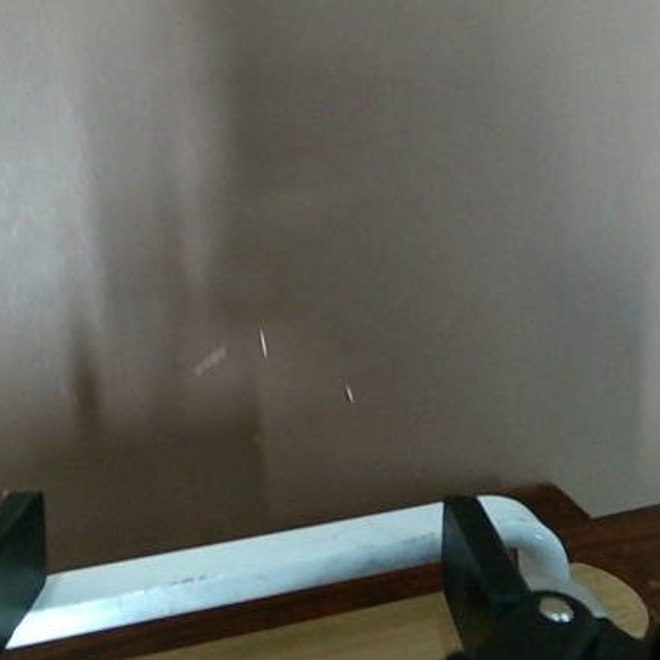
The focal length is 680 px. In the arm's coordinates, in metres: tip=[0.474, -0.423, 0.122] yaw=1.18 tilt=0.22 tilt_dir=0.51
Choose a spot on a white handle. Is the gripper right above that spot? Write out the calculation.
White handle: pixel (283, 563)
Spot straight below the gripper: (246, 511)
Gap right in the picture ~ 0.007 m
Gap up in the picture ~ -0.005 m
Picture right, in the arm's axes = (cos(yaw), sin(yaw)) = (cos(1.18), sin(1.18)) = (0.381, 0.925)
Picture up, in the arm's axes = (-sin(yaw), cos(yaw)) = (-0.925, 0.381)
Move = gap right * picture right + gap up * picture up = 0.007 * (0.381, 0.925) + (-0.005) * (-0.925, 0.381) = (0.007, 0.005) m
New position = tip + move = (0.474, -0.423) + (0.007, 0.005) = (0.481, -0.418) m
Length of the move = sqrt(0.007**2 + 0.005**2) = 0.009 m
Lined up (within 0.02 m)? 0.009 < 0.02, so yes
